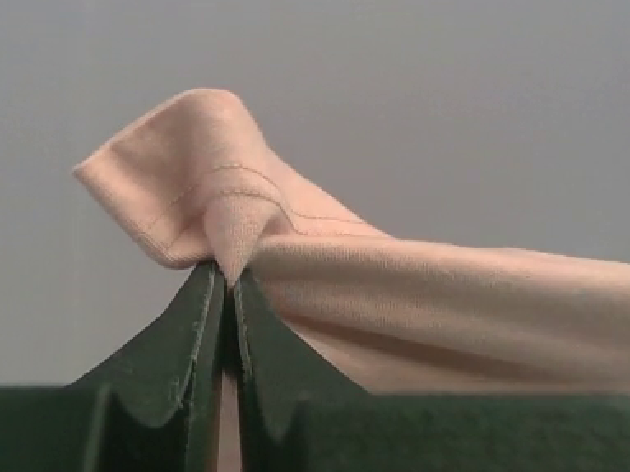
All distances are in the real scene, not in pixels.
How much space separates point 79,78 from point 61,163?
55 millimetres

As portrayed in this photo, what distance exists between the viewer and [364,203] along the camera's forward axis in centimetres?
52.6

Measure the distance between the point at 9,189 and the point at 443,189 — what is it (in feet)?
1.160

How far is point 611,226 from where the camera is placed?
0.741 metres

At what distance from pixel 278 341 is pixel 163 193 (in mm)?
62

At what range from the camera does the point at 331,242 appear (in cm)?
15.5

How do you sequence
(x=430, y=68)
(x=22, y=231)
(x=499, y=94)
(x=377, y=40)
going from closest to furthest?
(x=22, y=231) → (x=377, y=40) → (x=430, y=68) → (x=499, y=94)

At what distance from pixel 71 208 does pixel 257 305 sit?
31.5 centimetres

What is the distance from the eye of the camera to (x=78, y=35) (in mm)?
343

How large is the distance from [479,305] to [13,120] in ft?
0.955

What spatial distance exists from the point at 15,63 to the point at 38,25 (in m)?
0.025

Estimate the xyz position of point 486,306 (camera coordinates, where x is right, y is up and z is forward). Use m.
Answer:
(0.042, -0.018, 0.170)

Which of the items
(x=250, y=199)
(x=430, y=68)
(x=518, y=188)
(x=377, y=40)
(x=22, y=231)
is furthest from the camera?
(x=518, y=188)

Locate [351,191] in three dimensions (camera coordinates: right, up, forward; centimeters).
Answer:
(2.7, 3.5, 51.1)

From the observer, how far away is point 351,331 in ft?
0.542

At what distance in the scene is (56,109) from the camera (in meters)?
0.359

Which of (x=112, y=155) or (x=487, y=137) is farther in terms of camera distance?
(x=487, y=137)

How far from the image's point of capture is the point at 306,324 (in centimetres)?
16.1

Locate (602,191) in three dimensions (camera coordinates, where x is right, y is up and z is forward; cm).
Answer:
(29.0, 4.6, 69.3)

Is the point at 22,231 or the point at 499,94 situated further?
the point at 499,94

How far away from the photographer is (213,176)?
0.142 metres

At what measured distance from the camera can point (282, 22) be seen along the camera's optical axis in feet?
1.319

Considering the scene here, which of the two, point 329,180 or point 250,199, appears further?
point 329,180
